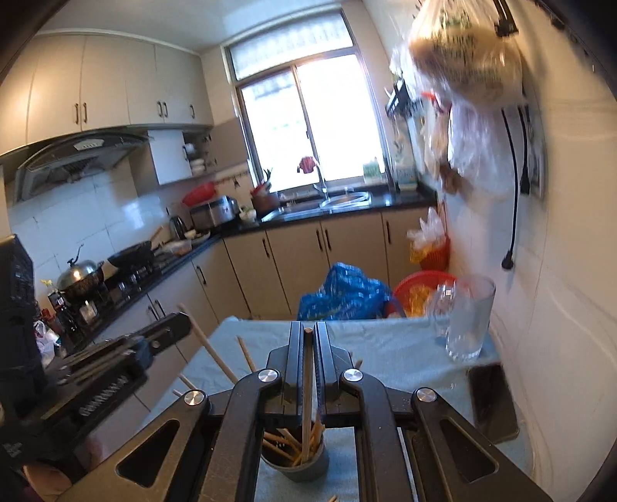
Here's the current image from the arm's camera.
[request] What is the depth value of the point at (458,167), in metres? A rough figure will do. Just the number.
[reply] 0.45
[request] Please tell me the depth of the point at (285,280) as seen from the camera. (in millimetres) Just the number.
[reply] 1653
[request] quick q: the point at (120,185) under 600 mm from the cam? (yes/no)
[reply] no
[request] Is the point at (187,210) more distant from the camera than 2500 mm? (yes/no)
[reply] no
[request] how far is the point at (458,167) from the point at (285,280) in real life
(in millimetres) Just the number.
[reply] 1346
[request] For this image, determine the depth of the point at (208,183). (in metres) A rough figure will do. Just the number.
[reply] 1.87
